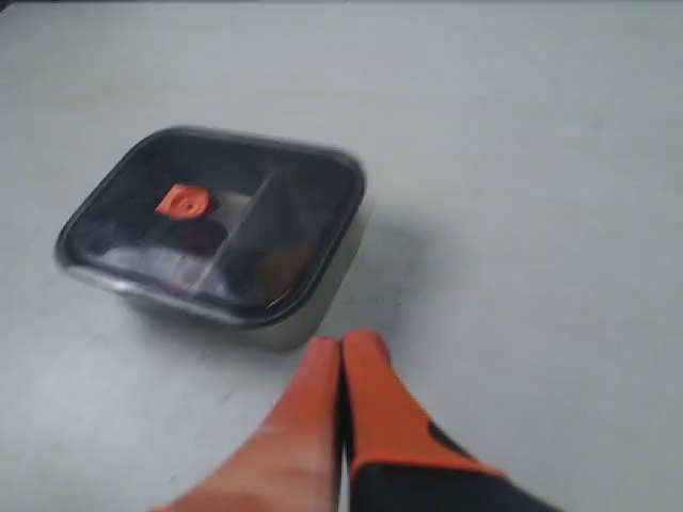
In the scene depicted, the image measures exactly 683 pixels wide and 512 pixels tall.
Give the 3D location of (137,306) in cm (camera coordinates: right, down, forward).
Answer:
(-16.3, 5.9, 42.4)

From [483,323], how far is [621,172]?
174mm

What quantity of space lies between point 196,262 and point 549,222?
26.1 cm

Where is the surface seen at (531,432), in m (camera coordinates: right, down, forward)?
(0.113, 0.118, 0.313)

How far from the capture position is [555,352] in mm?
340

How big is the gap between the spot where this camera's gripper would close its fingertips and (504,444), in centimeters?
23.4

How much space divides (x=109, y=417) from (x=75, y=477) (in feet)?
0.134

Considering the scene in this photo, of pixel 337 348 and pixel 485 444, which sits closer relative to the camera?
pixel 337 348

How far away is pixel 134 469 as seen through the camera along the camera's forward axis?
1.133 feet

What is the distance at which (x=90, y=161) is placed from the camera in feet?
1.874

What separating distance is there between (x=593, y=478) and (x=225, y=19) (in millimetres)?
670

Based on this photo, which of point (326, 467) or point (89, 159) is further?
point (89, 159)

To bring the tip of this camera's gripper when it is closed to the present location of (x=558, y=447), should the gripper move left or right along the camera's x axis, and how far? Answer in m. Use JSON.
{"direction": "right", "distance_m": 0.126}

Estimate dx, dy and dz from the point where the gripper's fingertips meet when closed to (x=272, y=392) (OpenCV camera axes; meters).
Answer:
(-0.046, 0.077, 0.240)

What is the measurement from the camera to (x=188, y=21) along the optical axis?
2.417ft

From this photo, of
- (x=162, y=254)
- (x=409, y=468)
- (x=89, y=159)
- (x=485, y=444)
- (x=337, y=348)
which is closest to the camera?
(x=409, y=468)

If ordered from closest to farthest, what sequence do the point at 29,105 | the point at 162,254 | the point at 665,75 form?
the point at 162,254, the point at 665,75, the point at 29,105

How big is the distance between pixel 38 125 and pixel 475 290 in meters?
0.557

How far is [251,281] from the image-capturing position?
336 mm

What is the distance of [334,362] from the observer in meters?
0.100

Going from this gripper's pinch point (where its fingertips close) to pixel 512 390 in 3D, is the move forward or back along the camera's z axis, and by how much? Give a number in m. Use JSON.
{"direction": "forward", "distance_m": 0.210}

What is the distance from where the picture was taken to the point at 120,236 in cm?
38.3

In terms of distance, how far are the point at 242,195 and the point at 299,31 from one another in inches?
13.49

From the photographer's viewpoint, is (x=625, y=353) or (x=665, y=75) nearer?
(x=625, y=353)

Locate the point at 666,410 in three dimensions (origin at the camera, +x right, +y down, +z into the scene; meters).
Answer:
(0.188, 0.102, 0.306)

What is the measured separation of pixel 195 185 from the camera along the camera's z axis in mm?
411

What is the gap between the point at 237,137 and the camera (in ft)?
1.391
